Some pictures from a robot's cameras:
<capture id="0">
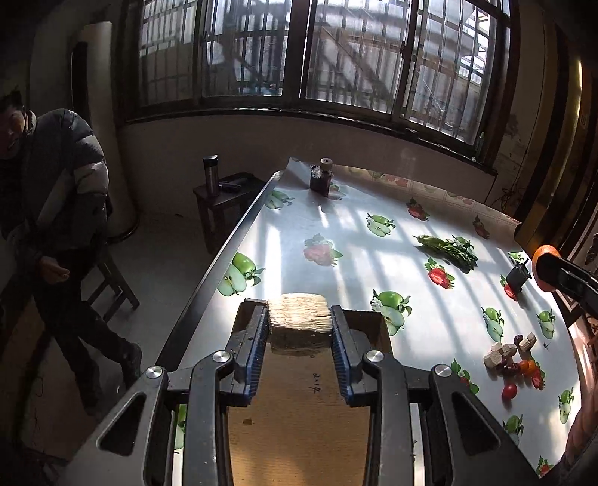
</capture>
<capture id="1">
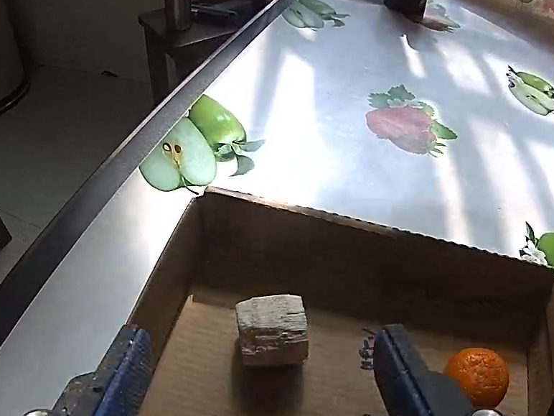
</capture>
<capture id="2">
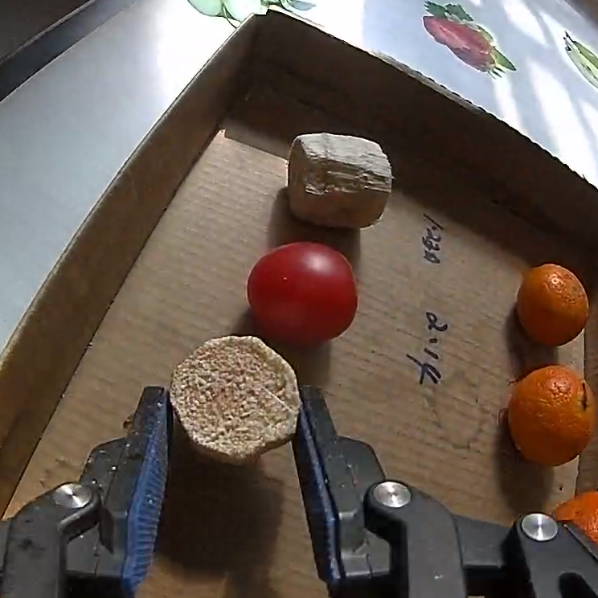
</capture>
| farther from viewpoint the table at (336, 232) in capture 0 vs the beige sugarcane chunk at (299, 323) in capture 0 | table |
